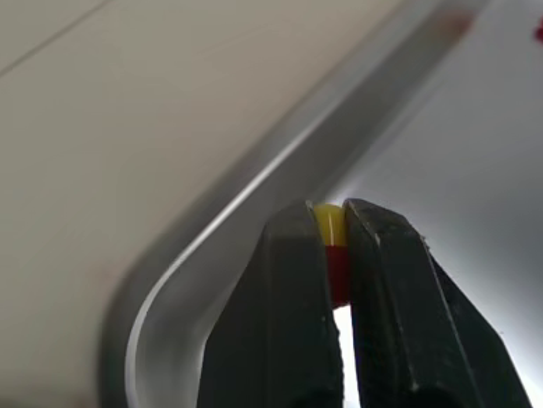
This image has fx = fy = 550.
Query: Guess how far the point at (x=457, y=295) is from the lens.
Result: approximately 73mm
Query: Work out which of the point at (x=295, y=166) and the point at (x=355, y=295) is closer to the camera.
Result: the point at (x=355, y=295)
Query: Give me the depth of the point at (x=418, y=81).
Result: approximately 220mm
